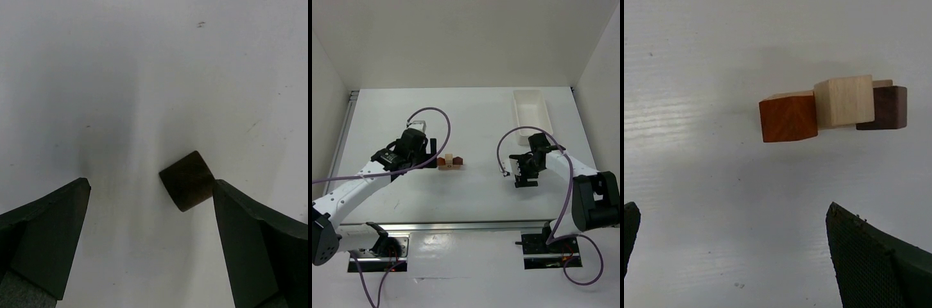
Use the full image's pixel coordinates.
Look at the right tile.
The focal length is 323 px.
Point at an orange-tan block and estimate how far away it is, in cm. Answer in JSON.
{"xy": [789, 119], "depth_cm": 21.6}
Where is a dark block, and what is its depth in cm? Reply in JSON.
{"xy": [883, 107], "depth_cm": 22.4}
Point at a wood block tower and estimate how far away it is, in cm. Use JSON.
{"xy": [834, 107], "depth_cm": 20.5}
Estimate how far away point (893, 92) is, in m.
0.219
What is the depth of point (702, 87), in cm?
26.5
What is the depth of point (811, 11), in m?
0.266
